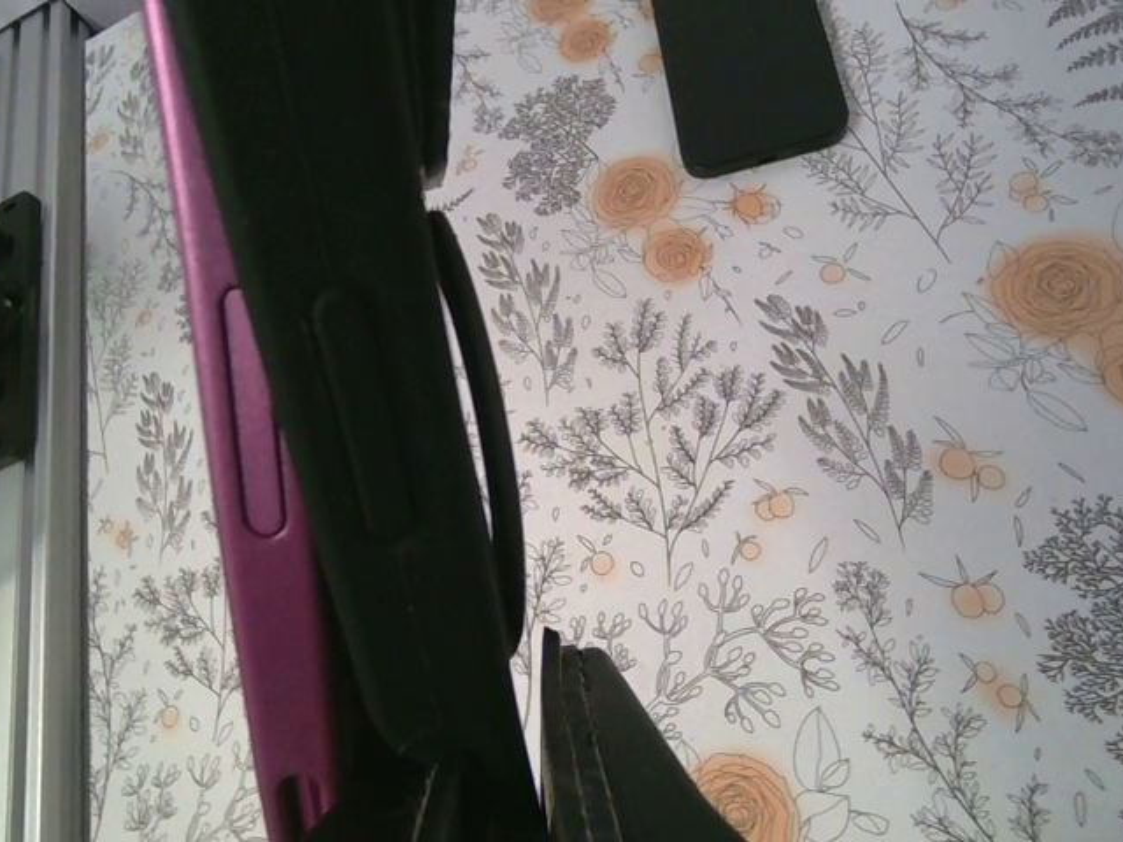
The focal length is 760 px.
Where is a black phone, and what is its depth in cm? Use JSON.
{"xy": [744, 48], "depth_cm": 35.0}
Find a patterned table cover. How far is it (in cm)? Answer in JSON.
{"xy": [874, 369], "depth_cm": 28.4}
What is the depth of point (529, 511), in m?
0.31
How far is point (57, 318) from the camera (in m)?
0.45
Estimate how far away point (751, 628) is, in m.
0.27
